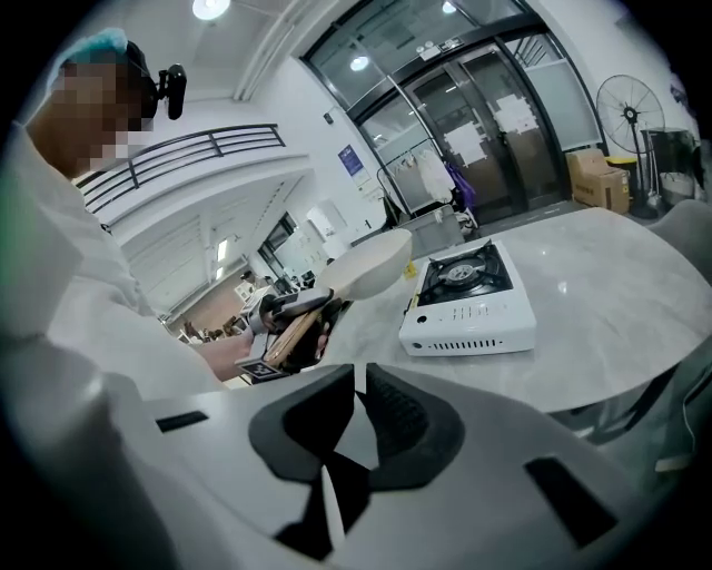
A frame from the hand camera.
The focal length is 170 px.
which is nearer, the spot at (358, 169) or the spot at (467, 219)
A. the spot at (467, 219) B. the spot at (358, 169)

A. the spot at (467, 219)

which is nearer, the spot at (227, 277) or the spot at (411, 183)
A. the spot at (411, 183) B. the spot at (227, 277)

A. the spot at (411, 183)

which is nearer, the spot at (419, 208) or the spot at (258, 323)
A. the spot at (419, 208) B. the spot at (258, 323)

B. the spot at (258, 323)

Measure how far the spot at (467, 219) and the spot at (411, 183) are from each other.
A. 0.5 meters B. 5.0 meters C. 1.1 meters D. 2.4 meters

C. 1.1 meters

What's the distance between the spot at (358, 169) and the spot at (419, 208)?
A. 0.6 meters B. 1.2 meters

B. 1.2 meters

